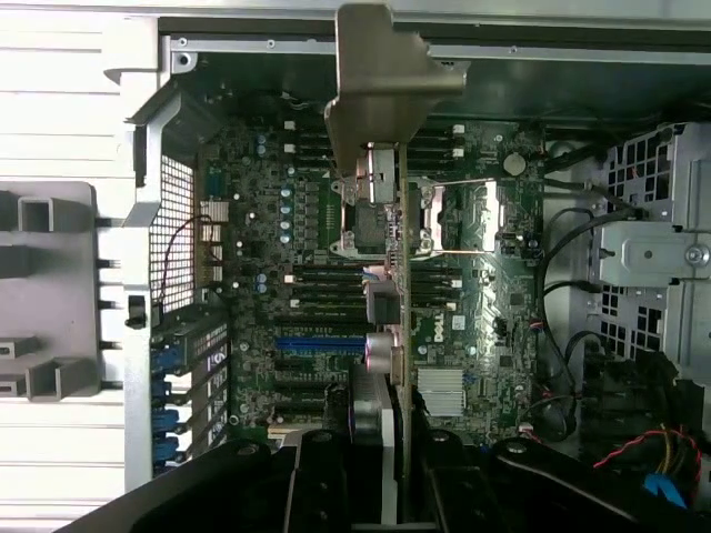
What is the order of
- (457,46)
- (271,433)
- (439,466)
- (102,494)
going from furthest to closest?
(102,494)
(271,433)
(457,46)
(439,466)

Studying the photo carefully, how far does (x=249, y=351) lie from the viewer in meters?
0.406

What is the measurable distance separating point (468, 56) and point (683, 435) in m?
0.310

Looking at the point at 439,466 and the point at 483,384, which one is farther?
the point at 483,384

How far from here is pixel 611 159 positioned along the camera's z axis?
398 millimetres

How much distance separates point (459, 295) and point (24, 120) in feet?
1.451

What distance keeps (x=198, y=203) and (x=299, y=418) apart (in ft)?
0.700

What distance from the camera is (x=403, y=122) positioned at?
103mm

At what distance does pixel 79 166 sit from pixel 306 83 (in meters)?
0.252

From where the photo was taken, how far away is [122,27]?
244 millimetres

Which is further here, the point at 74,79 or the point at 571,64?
the point at 74,79

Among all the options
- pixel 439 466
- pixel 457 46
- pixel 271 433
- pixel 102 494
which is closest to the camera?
pixel 439 466

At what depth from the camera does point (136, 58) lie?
245mm

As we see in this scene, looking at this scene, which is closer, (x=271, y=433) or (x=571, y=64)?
(x=571, y=64)

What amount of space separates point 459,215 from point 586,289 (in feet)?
0.462

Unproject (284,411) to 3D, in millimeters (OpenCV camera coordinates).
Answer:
(-65, 130, 405)

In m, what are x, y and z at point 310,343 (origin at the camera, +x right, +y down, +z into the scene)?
(-0.040, 0.066, 0.402)

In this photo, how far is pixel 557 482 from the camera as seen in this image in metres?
0.088

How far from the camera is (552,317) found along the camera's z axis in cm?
41.2

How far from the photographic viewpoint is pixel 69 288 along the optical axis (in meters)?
0.416

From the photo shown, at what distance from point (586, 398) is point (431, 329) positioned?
13.8 centimetres

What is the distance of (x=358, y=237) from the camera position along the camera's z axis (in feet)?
1.300

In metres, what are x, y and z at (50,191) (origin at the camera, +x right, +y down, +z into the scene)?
(-0.290, -0.076, 0.412)
